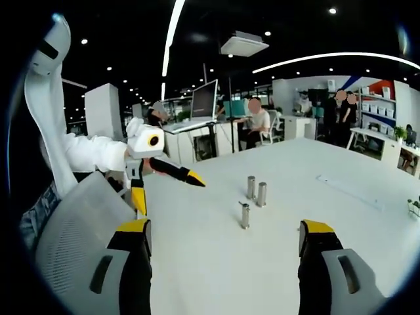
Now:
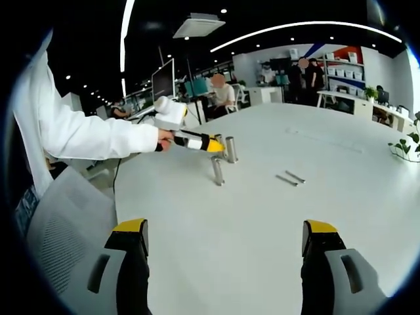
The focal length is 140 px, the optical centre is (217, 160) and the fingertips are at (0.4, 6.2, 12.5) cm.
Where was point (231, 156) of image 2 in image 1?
[260, 200]
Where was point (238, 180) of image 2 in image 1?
[262, 228]
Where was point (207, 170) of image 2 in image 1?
[234, 209]
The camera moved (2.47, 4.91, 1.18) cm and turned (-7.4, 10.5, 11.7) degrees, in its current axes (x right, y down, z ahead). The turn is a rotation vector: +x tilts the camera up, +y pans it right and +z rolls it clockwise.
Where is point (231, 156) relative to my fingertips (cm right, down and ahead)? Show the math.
In image 1: (260, 200)
Lens distortion: too large to triangulate
Depth ≈ 33.7 cm
Right of the camera = (x − centre x) × depth / focal length = (231 − 217) × 33.7 / 140 = 3.4 cm
Down from the camera = (y − centre y) × depth / focal length = (156 − 160) × 33.7 / 140 = -1.0 cm
Offset = (right, down, depth) − fingertips = (3.4, -1.0, 33.7) − (0.4, 6.2, 12.5) = (3.0, -7.2, 21.2) cm
Between the fingers? no
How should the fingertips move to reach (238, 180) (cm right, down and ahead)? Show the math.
In image 1: (262, 228)
Lens distortion: too large to triangulate
Depth ≈ 28.2 cm
Right of the camera = (x − centre x) × depth / focal length = (238 − 217) × 28.2 / 140 = 4.2 cm
Down from the camera = (y − centre y) × depth / focal length = (180 − 160) × 28.2 / 140 = 4.0 cm
Offset = (right, down, depth) − fingertips = (4.2, 4.0, 28.2) − (0.4, 6.2, 12.5) = (3.8, -2.2, 15.7) cm
Between the fingers? no
